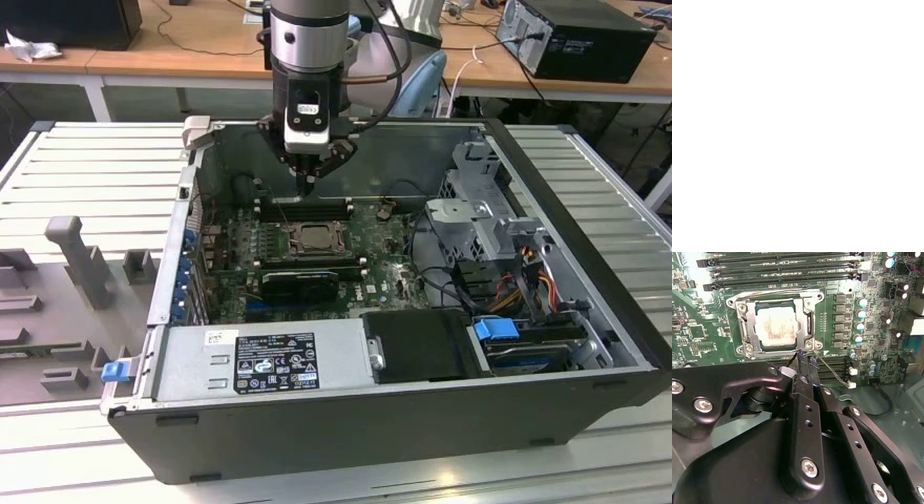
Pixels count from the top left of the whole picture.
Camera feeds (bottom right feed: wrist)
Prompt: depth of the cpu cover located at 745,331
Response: ~9.0 in

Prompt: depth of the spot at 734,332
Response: ~9.2 in

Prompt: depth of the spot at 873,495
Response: ~2.5 in

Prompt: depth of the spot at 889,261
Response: ~7.8 in

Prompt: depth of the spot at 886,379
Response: ~11.0 in

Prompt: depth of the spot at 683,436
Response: ~2.6 in

